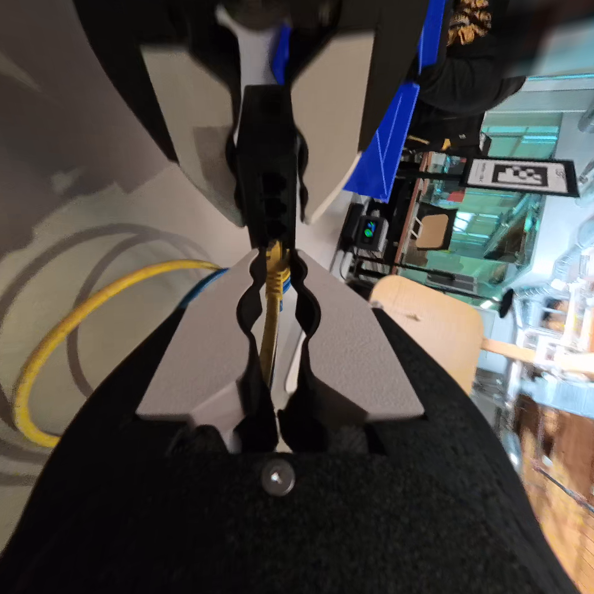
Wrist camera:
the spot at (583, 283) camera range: 4.19 meters.
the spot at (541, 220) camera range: 4.76 meters.
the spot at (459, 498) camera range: 0.05 meters.
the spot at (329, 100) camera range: 0.10 meters.
